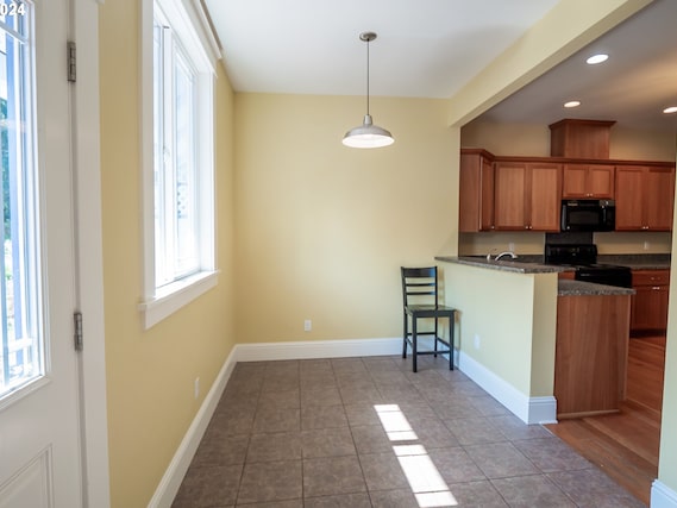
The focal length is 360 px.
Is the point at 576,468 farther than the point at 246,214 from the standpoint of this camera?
No

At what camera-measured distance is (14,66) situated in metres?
0.86

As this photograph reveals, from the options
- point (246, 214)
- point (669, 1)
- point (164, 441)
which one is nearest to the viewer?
point (164, 441)

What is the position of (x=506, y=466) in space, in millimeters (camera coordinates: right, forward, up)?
(958, 1987, -1213)

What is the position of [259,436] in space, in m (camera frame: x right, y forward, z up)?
(-0.51, 2.33, -1.18)

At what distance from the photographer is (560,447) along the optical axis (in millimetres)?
2152

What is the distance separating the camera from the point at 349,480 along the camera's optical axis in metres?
1.90

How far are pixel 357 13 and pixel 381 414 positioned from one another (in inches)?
109

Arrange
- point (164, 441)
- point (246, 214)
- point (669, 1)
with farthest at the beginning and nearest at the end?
point (246, 214)
point (669, 1)
point (164, 441)

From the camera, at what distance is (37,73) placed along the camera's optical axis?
0.90 m

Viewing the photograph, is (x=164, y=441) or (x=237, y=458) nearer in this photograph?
(x=164, y=441)

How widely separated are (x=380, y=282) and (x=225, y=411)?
6.43ft

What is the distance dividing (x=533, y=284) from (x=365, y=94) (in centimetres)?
253

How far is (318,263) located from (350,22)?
219cm

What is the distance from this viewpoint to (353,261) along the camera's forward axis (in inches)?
151

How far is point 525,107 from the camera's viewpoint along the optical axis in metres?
3.98

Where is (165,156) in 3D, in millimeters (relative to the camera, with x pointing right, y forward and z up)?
(-957, 2018, 543)

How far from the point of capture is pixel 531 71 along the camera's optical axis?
2.50 m

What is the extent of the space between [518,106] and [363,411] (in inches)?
142

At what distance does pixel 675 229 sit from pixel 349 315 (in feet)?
9.22

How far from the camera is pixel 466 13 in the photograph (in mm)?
2306

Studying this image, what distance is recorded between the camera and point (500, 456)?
2.09m

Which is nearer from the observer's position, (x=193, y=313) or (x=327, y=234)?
(x=193, y=313)
